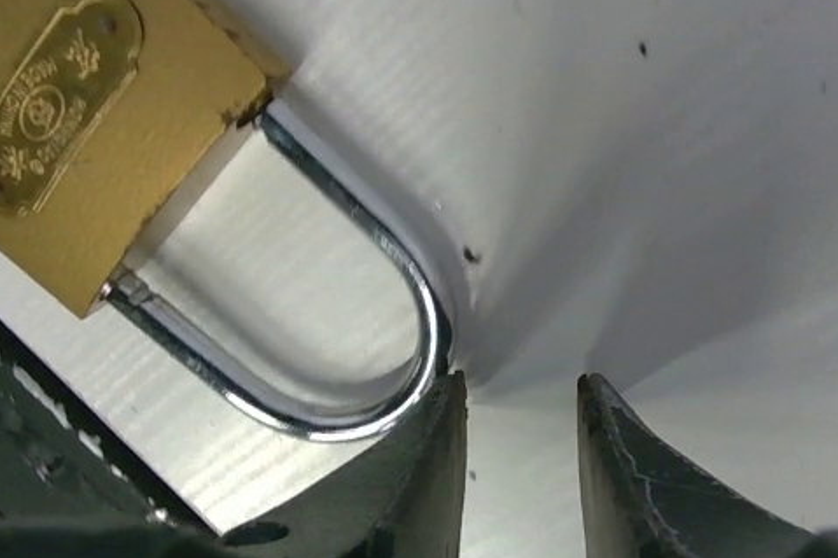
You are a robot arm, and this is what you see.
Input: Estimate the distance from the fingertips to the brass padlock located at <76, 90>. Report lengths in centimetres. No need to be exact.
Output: 9
